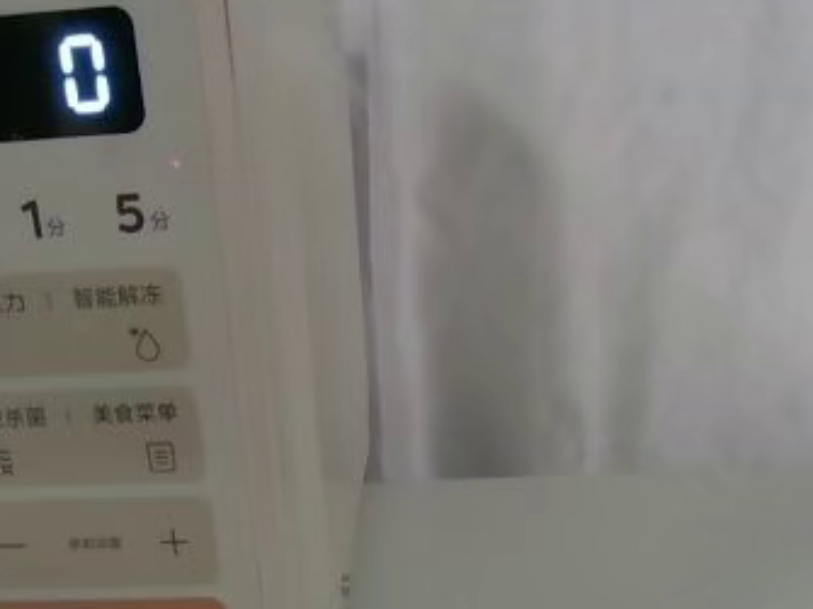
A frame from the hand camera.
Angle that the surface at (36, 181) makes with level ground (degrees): 90
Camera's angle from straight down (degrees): 74
